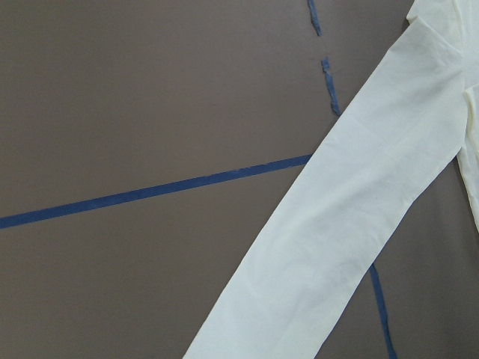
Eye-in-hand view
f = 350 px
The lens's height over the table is 14.4in.
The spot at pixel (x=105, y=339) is 0.0in above the table.
